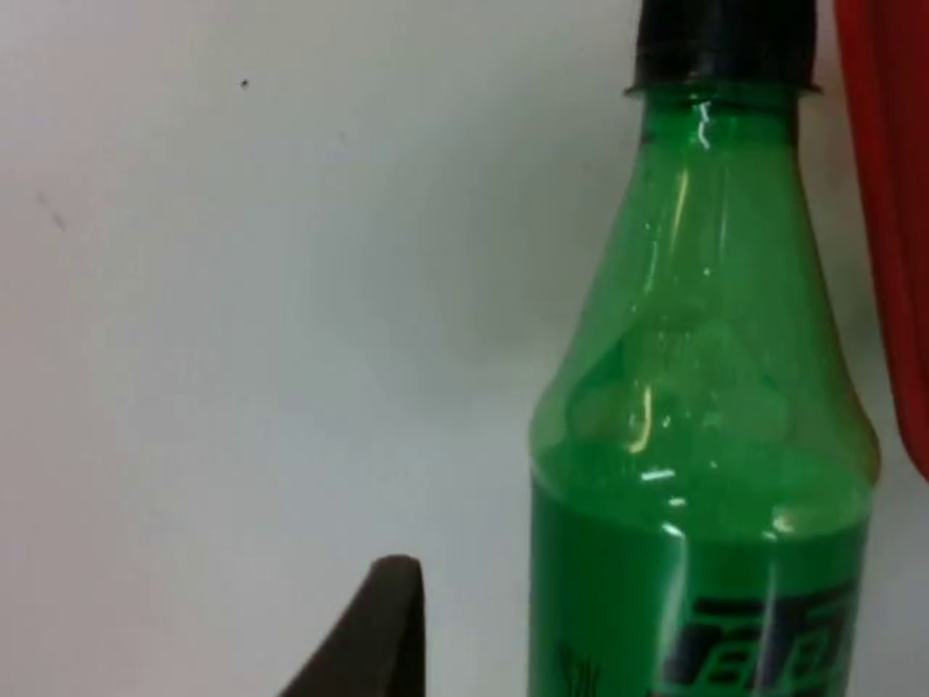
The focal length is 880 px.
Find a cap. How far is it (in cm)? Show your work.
Pixel: (726, 41)
Edges: (636, 45), (813, 45)
Span in pixels = 813 - 636 = 177 px
Physical span ≈ 2.8 cm
Depth = focal length × physical span / span in pixels = 880 × 2.8 / 177 = 13.9 cm
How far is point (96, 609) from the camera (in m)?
0.204
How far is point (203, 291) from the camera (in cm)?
18.8
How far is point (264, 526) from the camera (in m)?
0.199
